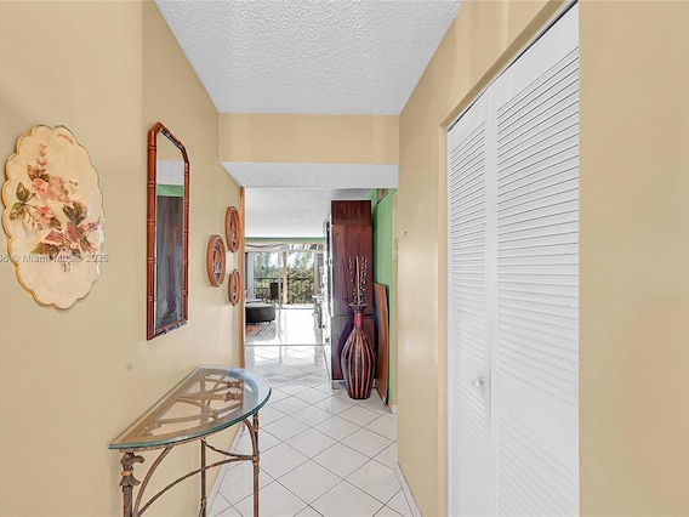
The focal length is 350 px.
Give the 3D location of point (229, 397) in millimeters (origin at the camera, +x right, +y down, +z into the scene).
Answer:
(-474, 573, 1427)

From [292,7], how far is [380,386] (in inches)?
136

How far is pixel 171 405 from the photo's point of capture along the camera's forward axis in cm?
136

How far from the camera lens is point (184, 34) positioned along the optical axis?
150 centimetres

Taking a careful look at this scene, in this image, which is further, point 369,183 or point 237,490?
point 369,183

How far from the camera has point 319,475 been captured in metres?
2.39

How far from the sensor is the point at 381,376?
148 inches

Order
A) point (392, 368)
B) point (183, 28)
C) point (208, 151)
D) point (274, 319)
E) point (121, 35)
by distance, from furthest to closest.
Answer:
point (274, 319)
point (392, 368)
point (208, 151)
point (183, 28)
point (121, 35)

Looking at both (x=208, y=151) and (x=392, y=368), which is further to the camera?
(x=392, y=368)

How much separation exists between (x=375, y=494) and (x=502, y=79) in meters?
2.35

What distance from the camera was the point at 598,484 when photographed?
0.73 meters

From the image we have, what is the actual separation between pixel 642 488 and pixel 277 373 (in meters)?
4.41

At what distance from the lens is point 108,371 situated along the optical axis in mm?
1045

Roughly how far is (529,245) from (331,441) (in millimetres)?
2479

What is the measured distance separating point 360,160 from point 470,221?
1117mm

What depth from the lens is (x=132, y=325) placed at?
3.90ft

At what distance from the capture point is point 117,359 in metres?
1.09

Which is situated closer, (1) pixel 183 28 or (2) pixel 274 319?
(1) pixel 183 28

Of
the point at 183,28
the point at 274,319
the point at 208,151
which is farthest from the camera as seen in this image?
the point at 274,319

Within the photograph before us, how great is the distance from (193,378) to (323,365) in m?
3.46

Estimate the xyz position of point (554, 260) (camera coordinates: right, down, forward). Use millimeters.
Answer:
(550, 5, 914)

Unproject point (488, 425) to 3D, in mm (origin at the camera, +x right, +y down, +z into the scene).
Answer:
(522, 607, 1268)

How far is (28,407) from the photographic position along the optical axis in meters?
0.75
